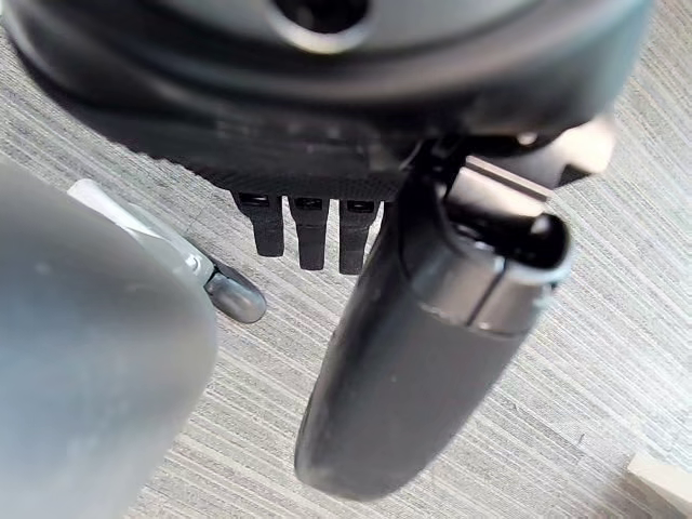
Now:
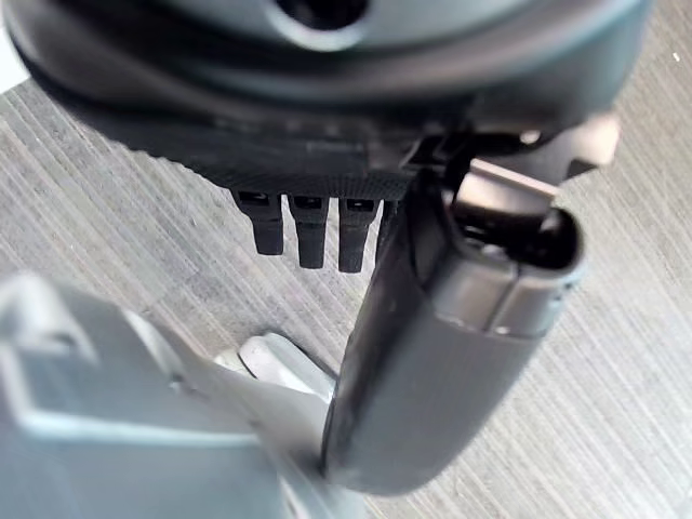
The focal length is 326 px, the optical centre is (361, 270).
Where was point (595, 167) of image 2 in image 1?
on the gripper
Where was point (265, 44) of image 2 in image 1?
on the gripper
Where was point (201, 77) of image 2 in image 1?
on the gripper
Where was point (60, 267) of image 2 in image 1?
hidden
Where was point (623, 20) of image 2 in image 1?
on the gripper
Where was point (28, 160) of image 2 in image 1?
out of view
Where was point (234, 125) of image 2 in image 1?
on the gripper
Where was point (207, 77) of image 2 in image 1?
on the gripper
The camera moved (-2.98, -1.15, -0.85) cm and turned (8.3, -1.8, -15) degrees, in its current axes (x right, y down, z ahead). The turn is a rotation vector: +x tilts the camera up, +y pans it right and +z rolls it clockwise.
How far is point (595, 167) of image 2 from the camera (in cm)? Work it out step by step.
In image 1: it moves with the camera, so can't triangulate
Estimated depth ≈ 5.4 cm
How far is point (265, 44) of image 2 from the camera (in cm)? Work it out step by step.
In image 1: it moves with the camera, so can't triangulate
Estimated depth ≈ 4.2 cm
